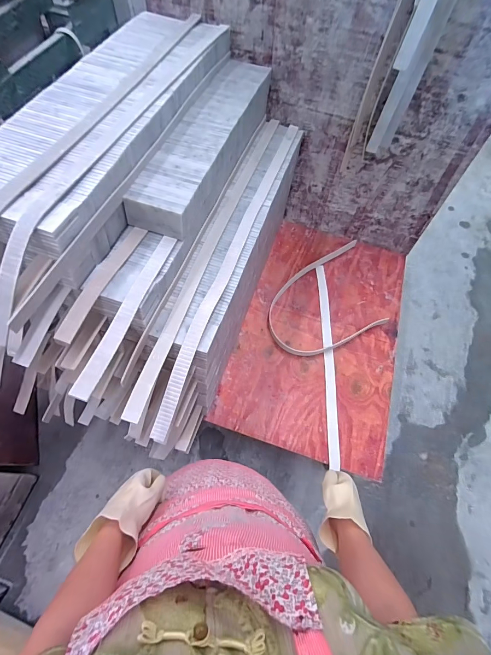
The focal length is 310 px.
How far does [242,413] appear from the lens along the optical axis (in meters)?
1.07

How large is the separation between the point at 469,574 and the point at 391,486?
36.0cm

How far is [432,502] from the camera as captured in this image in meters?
1.20

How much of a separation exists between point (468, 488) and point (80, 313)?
4.941 ft

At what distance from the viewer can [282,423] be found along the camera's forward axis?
106.7 cm

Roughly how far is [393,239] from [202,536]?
139.4cm

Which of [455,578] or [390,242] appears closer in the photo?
[455,578]

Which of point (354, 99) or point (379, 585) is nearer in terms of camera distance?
point (379, 585)

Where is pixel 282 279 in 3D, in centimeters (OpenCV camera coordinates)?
(15.7, -20.6, 133.6)

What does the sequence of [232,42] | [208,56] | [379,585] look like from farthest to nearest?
[232,42]
[208,56]
[379,585]

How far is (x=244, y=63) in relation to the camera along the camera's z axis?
42.02 inches

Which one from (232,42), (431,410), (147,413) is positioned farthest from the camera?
(431,410)

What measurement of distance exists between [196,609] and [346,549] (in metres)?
0.33

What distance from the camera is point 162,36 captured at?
37.31 inches

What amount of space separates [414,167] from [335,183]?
28.6 cm

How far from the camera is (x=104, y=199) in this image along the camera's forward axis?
27.22 inches

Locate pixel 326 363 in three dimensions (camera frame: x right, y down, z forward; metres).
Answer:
(0.300, 0.135, 1.164)

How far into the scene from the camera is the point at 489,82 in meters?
0.93

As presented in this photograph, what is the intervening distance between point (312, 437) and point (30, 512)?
104.4 centimetres

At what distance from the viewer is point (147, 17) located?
39.27 inches

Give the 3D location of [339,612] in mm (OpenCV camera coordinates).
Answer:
(65, 197, 216)

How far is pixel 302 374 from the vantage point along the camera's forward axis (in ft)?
3.79
